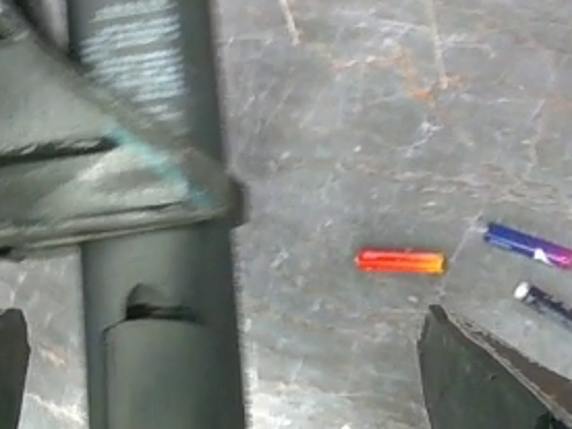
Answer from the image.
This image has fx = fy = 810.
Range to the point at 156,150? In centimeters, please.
22.0 cm.

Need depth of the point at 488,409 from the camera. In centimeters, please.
11.5 cm.

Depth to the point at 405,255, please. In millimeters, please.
414 mm.

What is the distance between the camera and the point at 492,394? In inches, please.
4.5 in.

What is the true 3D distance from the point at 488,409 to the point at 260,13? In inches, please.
15.6 in.

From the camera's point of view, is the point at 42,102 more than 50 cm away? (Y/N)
N.

